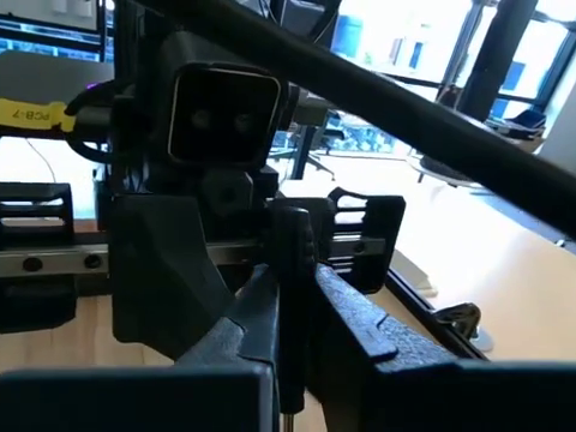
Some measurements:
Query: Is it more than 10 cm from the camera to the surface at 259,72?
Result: yes
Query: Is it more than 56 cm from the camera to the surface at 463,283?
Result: yes
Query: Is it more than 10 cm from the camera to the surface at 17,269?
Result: yes
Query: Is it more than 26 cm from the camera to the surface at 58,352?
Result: yes
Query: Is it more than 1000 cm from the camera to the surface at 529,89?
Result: no
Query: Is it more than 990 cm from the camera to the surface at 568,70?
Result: no
